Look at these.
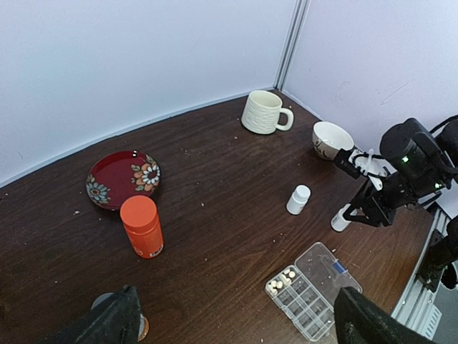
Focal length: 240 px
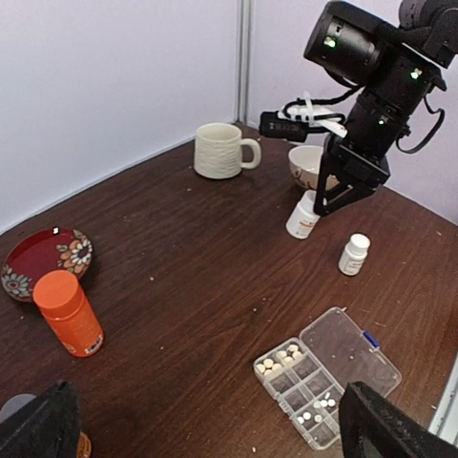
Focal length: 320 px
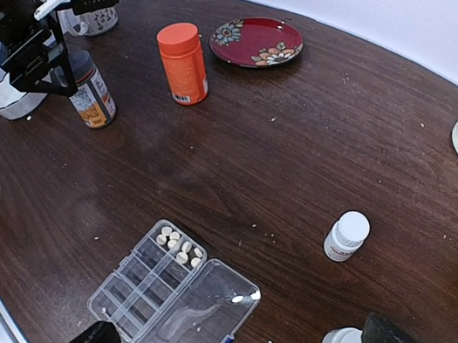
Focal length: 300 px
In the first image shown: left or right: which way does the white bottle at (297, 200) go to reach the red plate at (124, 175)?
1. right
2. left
2

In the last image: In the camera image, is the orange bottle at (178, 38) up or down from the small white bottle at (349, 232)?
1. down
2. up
2

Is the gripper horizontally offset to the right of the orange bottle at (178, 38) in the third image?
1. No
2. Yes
2

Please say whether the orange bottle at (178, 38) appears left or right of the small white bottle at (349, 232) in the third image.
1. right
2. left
2

